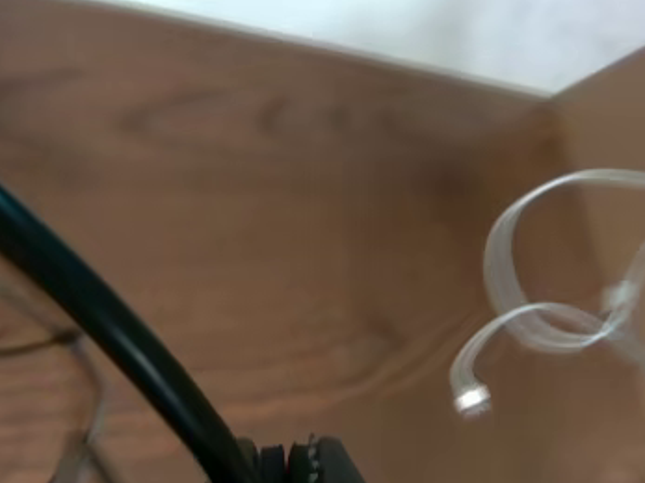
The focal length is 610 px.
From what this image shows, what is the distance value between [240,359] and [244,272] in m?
0.071

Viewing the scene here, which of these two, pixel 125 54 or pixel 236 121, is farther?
pixel 236 121

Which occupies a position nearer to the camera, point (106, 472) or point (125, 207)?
point (106, 472)

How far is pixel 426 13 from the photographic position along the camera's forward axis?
24.63 inches

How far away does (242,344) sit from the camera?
18.33 inches

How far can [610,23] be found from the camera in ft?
2.474

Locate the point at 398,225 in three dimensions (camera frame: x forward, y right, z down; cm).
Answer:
(62.9, 7.7, -1.6)

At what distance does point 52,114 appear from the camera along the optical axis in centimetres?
42.3

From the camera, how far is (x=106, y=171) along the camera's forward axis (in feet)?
1.431

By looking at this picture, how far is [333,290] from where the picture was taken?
54.4 centimetres

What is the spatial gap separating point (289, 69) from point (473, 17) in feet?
0.706

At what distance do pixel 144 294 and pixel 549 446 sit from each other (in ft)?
1.629

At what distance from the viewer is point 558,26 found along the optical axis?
0.729 meters

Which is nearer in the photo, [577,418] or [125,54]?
[125,54]

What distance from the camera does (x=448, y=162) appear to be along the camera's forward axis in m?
0.724

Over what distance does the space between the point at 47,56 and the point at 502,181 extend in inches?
22.13

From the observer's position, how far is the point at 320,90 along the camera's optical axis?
2.021 ft

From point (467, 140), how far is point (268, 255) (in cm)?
36.6

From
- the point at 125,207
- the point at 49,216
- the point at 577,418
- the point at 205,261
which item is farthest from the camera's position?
the point at 577,418

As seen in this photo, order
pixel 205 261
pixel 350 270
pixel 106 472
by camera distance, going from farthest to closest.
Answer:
pixel 350 270, pixel 205 261, pixel 106 472

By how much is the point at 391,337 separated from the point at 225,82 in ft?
0.914

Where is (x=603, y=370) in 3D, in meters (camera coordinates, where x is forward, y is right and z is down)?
(0.805, 0.366, 0.170)

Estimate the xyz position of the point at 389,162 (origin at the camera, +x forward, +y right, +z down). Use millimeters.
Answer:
(651, 70, -84)
